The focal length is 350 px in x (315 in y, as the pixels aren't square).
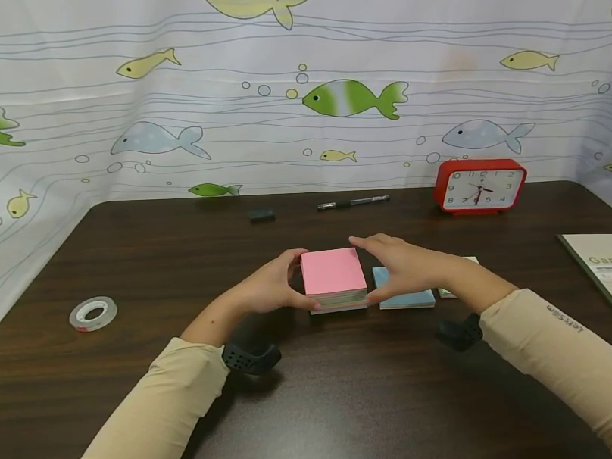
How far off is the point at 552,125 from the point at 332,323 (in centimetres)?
57.6

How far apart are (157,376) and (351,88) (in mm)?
501

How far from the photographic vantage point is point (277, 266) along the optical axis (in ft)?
1.410

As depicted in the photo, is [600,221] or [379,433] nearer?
[379,433]

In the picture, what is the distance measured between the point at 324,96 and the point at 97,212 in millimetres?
489

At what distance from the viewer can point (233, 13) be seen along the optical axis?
1.542ft

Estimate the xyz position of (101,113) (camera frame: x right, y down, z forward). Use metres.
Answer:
(-0.303, -0.193, 0.541)

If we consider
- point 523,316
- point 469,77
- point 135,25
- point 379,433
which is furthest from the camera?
point 469,77

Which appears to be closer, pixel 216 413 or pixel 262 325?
pixel 216 413

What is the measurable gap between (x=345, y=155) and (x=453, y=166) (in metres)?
0.196

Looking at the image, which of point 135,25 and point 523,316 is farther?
point 135,25

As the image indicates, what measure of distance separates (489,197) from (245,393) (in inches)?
21.23

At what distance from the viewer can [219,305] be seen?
38.3 centimetres

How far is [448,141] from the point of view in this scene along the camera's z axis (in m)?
0.645

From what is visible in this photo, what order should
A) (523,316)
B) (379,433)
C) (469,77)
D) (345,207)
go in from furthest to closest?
(345,207) → (469,77) → (379,433) → (523,316)

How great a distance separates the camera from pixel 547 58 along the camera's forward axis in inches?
20.66

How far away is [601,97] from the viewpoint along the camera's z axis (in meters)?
0.583

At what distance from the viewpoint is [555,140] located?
2.121 ft

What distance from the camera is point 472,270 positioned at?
1.137 ft

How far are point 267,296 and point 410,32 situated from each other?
0.451m

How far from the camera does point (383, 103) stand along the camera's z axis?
57.4 centimetres

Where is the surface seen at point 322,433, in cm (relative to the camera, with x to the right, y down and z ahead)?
(1.8, 22.9, 36.4)

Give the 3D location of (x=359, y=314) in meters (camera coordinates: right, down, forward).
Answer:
(0.074, 0.127, 0.478)
